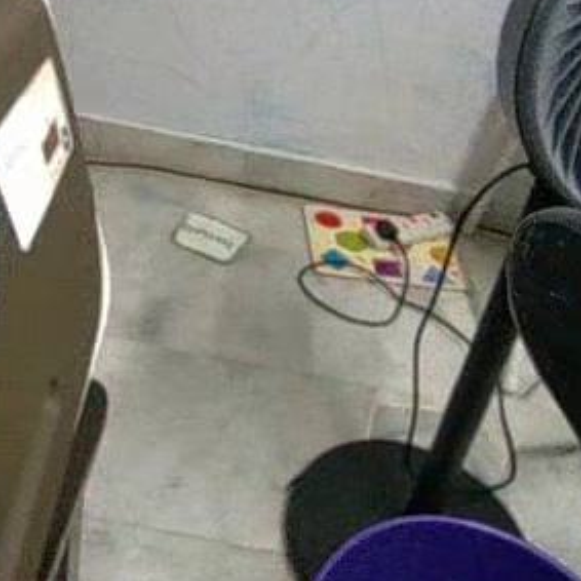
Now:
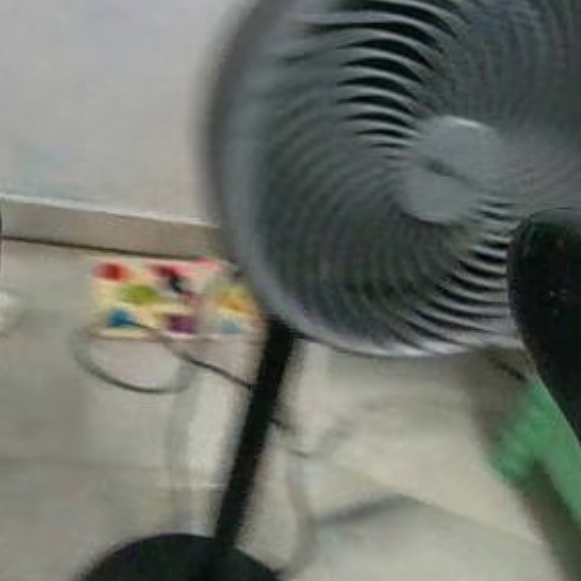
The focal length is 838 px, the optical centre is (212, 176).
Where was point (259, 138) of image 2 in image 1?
[562, 42]
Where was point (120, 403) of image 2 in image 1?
[338, 329]
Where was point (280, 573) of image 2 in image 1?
[494, 490]
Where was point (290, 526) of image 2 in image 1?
[502, 452]
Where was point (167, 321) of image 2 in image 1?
[378, 265]
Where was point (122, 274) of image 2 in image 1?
[337, 222]
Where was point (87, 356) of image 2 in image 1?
[307, 287]
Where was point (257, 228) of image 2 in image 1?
[551, 119]
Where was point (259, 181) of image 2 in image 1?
[557, 79]
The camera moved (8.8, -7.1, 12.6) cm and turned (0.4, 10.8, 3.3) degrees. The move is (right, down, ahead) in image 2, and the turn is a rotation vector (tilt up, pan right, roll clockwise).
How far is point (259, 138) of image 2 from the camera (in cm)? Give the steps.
In image 1: (562, 42)
Lens distortion: small
With the camera's turn undone = (562, 42) rotated by (-0.4, -10.8, -3.3) degrees = (380, 41)
Parallax in x = 380 - 259 = 121 px
Pixels from centre = 380 - 212 = 168 px
Depth = (focal length · move right - pixels from centre · move ahead) / parallax = (838 · 8.8 - 168 · 12.6) / 121 = (7374.4 - 2116.8) / 121 = 5257.6 / 121 = 43.5 cm
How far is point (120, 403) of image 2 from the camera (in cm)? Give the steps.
In image 1: (338, 329)
Lens distortion: small
With the camera's turn undone = (338, 329) rotated by (-0.4, -10.8, -3.3) degrees = (188, 330)
Parallax in y = 330 - 403 = -73 px
Pixels from centre = 330 - 176 = 154 px
Depth = (focal length · move down - pixels from centre · move ahead) / parallax = (838 · (-7.1) - 154 · 12.6) / (-73) = (-5949.8 - 1940.4) / (-73) = -7890.2 / (-73) = 108.1 cm
